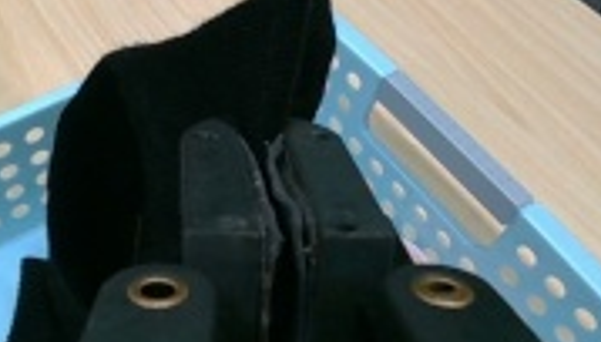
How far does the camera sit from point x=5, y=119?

11.1 inches

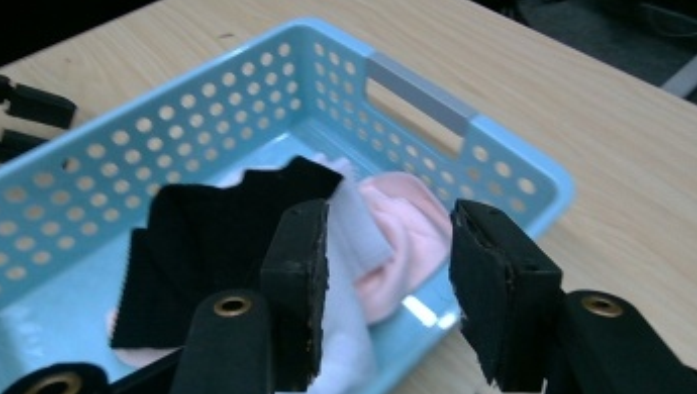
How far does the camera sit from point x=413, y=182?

11.3 inches

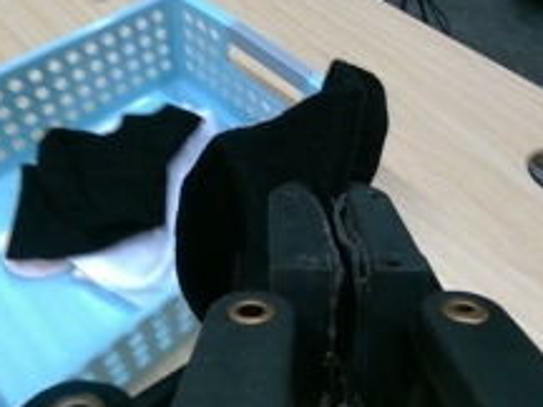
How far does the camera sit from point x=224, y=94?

17.4 inches

